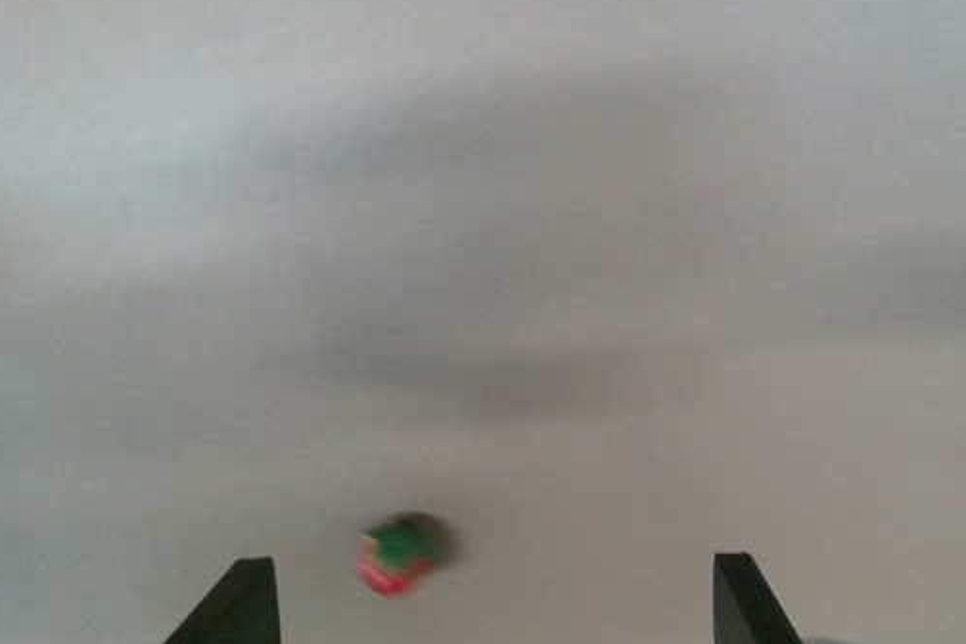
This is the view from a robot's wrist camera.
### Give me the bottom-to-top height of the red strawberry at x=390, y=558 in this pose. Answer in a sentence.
Its top is 1.8 centimeters up.

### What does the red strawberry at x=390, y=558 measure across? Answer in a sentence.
My estimate is 3.4 centimeters.

